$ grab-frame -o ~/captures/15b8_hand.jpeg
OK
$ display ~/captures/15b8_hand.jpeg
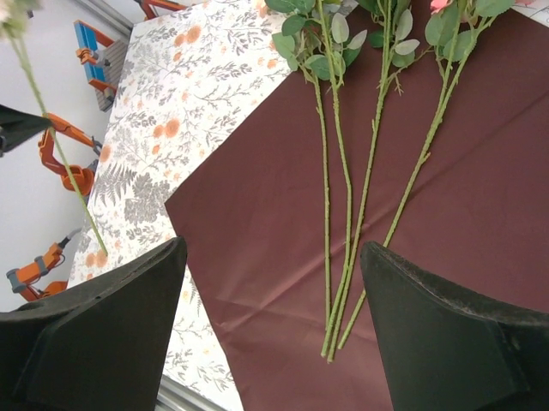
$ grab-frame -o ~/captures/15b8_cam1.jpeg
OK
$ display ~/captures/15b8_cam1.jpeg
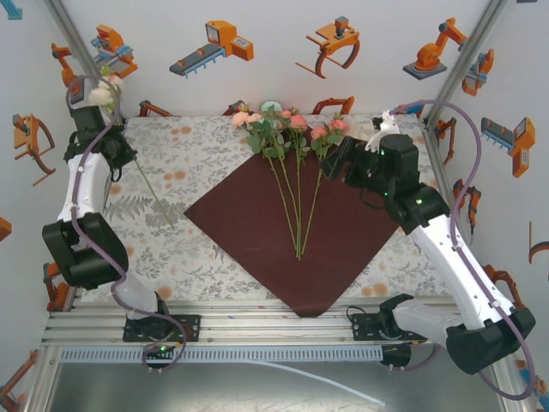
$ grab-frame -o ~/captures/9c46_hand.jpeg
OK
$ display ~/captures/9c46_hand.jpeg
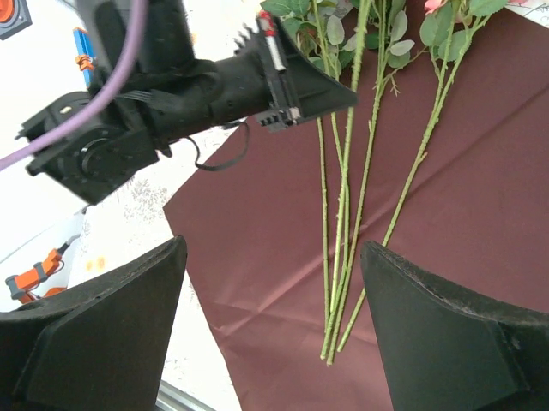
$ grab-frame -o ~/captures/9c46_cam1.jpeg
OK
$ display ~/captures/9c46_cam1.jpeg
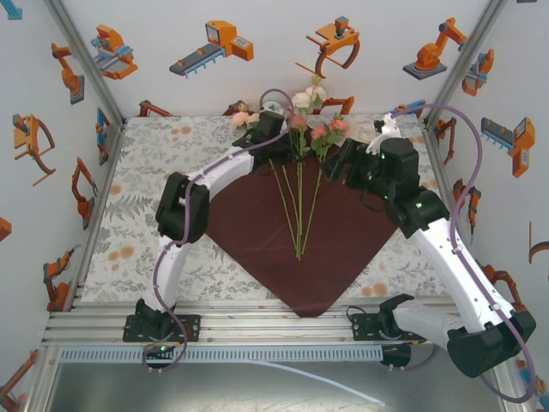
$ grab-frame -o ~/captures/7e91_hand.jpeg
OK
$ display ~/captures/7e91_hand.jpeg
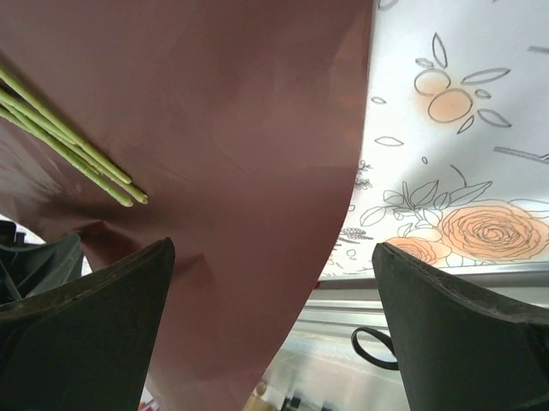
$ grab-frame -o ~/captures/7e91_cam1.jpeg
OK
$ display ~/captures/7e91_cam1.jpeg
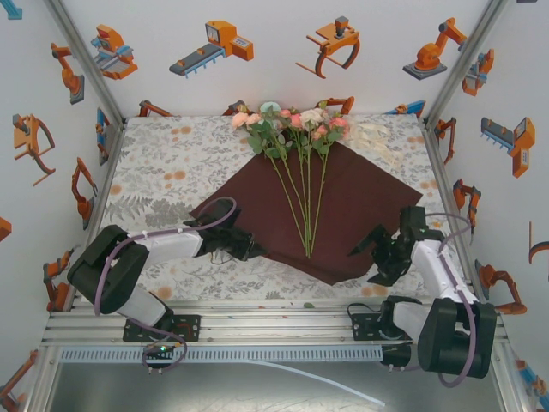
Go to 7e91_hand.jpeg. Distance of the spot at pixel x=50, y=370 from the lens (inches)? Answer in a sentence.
The distance between the lens and the spot at pixel x=50, y=370 is 2.7 inches.
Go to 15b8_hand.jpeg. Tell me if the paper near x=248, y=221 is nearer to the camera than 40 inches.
yep
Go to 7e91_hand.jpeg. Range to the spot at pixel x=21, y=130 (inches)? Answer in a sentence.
The photo places the spot at pixel x=21, y=130 at a depth of 10.1 inches.
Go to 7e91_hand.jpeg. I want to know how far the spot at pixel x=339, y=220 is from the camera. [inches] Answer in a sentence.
The estimated depth of the spot at pixel x=339, y=220 from the camera is 6.8 inches.
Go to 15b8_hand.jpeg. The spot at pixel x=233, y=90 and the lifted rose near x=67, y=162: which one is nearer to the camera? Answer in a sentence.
Comparing the spot at pixel x=233, y=90 with the lifted rose near x=67, y=162, the nearer to the camera is the spot at pixel x=233, y=90.
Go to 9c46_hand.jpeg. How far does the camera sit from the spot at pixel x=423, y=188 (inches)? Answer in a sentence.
The distance from the camera to the spot at pixel x=423, y=188 comes out to 15.6 inches.
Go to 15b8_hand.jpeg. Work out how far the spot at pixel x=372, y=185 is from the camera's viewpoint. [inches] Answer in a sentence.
Relative to the camera, the spot at pixel x=372, y=185 sits at a depth of 17.0 inches.
